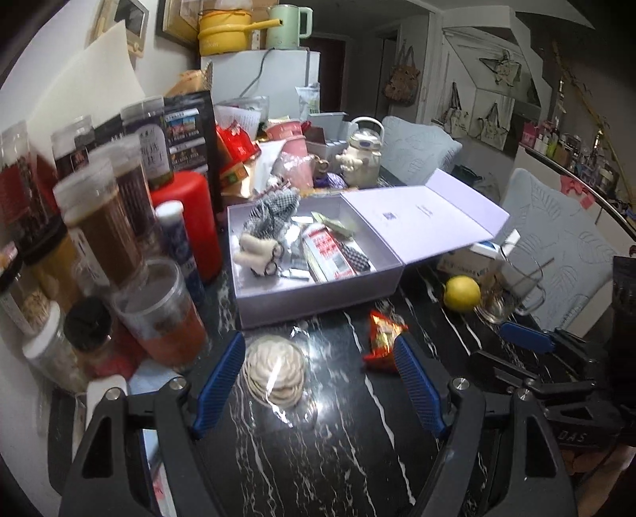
> Checking: how far is the surface at 450,323 from the surface at 388,451? Say it as you would aloud.
Two hundred seven millimetres.
> Quick one: depth of the surface at 222,434? Say it as you would aloud.
One hundred ninety-two millimetres.
> Camera-to-surface at 388,451 range? Say it as you would aloud.
One hundred eighty-eight millimetres.
> From where the camera is, is the surface at 450,323 the more distant one compared to the surface at 364,454?
Yes.
> Find which of the surface at 434,261 and the surface at 146,168 lies farther from the camera.
The surface at 434,261.
> Length of the straight line joining the surface at 146,168 and the surface at 364,454? Say it as you would aloud.
Three hundred ninety-five millimetres.
> Give the depth of the surface at 293,328 relative to the camera. Say it as you would aloud.
Three hundred two millimetres.
> Not the pixel distance, the real one: how far is the surface at 222,434 from the surface at 434,261? Say it as you would aloud.
Four hundred thirty-two millimetres.
